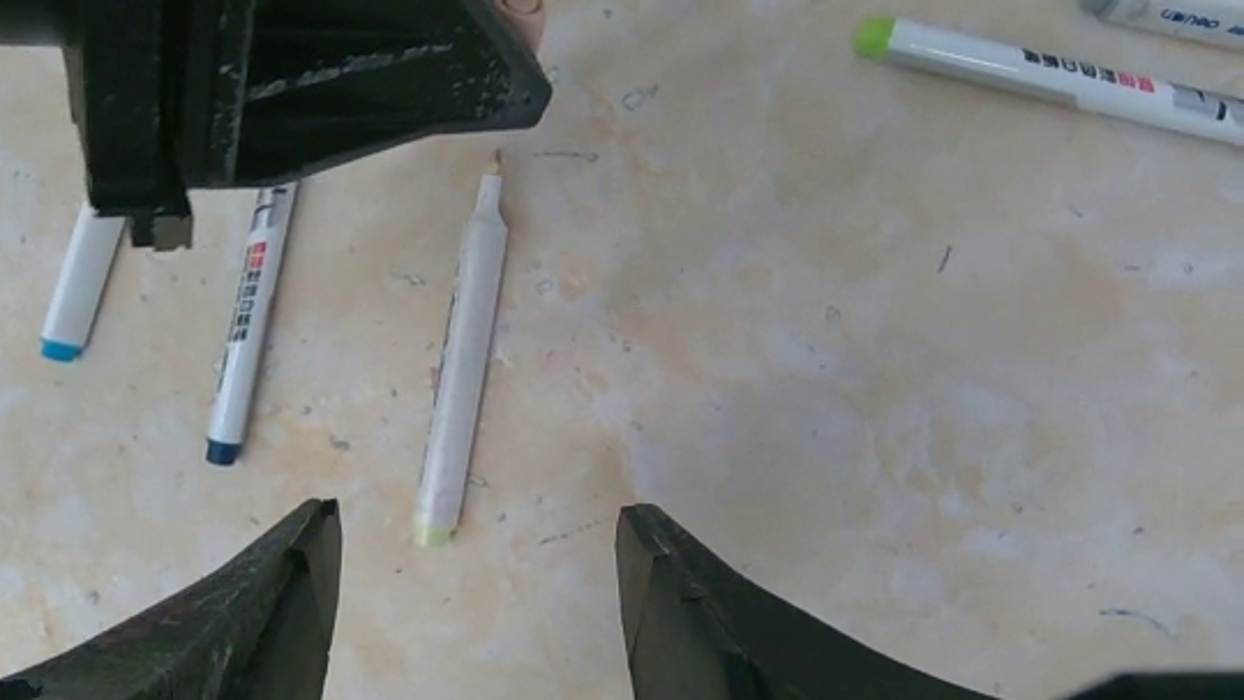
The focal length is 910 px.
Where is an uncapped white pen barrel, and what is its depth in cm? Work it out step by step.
Location: (460, 350)
Edges: (432, 544), (500, 164)
Apparent span = √((500 − 432)² + (544 − 164)²) = 386 px
Actual span ≈ 10.9 cm
Distance from the camera = focal length × actual span ÷ apparent span = 910 × 10.9 ÷ 386 = 25.7 cm
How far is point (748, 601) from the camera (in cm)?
10.0
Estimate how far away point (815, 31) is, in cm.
23.7
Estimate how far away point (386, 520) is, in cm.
27.1
